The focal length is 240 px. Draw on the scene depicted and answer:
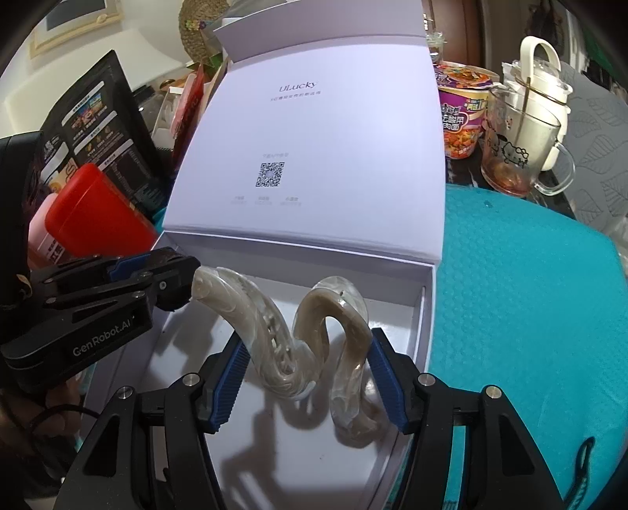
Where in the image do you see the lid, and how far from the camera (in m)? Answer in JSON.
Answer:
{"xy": [314, 157], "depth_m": 0.144}

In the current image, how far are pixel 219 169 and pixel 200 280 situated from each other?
4.33 inches

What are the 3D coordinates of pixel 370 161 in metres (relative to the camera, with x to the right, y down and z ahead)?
(0.037, -0.063, 0.131)

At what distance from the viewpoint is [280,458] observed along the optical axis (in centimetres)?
12.3

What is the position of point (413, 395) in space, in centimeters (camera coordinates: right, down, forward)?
(3.5, 4.3, 6.7)

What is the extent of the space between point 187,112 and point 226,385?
0.31 meters

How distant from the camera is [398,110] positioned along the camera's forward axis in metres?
0.13

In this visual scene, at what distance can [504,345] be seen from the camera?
0.12 m

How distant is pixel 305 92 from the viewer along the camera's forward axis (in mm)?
157

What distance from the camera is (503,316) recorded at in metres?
0.13

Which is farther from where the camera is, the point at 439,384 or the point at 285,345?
the point at 285,345

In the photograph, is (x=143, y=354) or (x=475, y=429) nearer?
(x=475, y=429)

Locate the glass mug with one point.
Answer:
(517, 157)

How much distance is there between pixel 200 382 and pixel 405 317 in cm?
13.5

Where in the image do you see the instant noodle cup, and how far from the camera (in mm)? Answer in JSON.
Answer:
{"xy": [460, 110], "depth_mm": 182}

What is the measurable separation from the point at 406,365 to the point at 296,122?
0.17 m

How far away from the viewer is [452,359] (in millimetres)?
133

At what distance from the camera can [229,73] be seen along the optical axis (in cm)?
20.2

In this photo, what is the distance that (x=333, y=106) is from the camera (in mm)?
146

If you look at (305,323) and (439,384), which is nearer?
(439,384)
